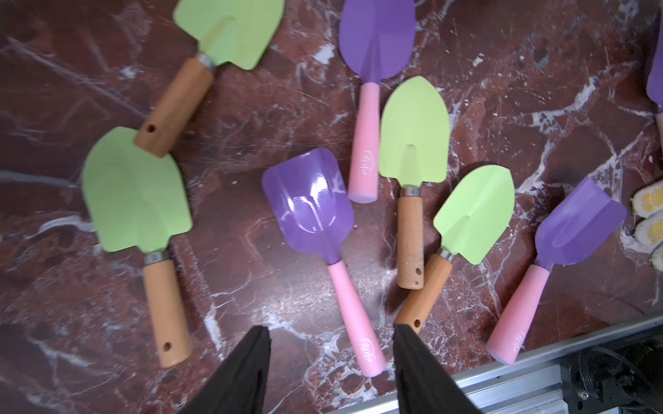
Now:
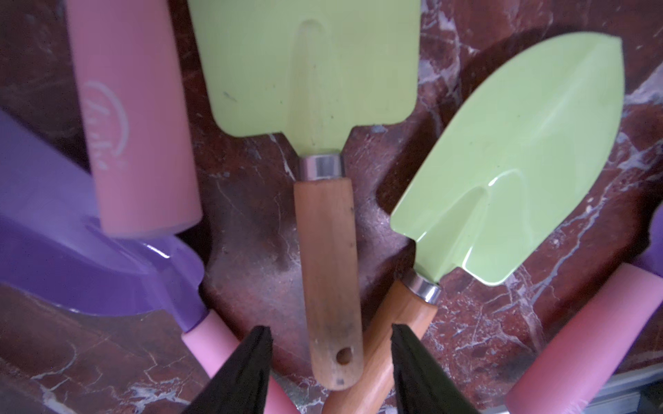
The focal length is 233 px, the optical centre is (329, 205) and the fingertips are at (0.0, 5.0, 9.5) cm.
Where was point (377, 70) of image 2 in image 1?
[433, 163]
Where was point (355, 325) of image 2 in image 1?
[422, 259]
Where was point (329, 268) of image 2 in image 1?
[414, 230]
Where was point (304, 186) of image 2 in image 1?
[405, 197]
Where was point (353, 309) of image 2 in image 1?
[421, 252]
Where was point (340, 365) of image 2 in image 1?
[417, 274]
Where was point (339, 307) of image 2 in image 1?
[417, 247]
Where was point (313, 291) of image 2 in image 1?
[406, 238]
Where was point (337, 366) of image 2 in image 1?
[416, 274]
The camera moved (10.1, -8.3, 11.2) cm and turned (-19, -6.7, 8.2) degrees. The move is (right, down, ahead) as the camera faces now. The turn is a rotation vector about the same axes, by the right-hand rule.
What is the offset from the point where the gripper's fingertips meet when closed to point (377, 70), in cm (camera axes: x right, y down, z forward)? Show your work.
Same point in image 1: (433, 163)
Lens distortion: small
Corrected for the turn = (433, 163) rotated by (19, 6.7, -8.2) degrees = (471, 48)
Shift in x = 471 - 377 = 94 px
Pixels from centre = 471 - 329 = 142 px
Depth = (focal length * move right - pixels from centre * move ahead) / shift = (233 * 10.1 - 142 * 11.2) / 94 = (2353.3 - 1590.4) / 94 = 762.9 / 94 = 8.1 cm
Right of the camera ~ 1.7 cm
Down from the camera ~ -4.4 cm
From the fingertips = (right, down, depth) - fingertips = (1.7, -4.4, 8.1) - (0.0, 5.0, 9.5) = (1.7, -9.4, -1.4) cm
Between the fingers? no
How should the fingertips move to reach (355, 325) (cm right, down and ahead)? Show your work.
Same point in image 1: (422, 259)
Lens distortion: small
Corrected for the turn = (422, 259) rotated by (19, 6.7, -8.2) degrees = (456, 165)
Shift in y = 165 - 325 = -160 px
Pixels from centre = 165 - 205 = -40 px
Depth = (focal length * move down - pixels from centre * move ahead) / shift = (233 * (-8.3) - (-40) * 11.2) / (-160) = (-1933.9 - (-448)) / (-160) = -1485.9 / (-160) = 9.3 cm
Right of the camera ~ 1.0 cm
Down from the camera ~ 4.5 cm
From the fingertips = (right, down, depth) - fingertips = (1.0, 4.5, 9.3) - (0.0, 5.0, 9.5) = (1.0, -0.5, -0.2) cm
Between the fingers? yes
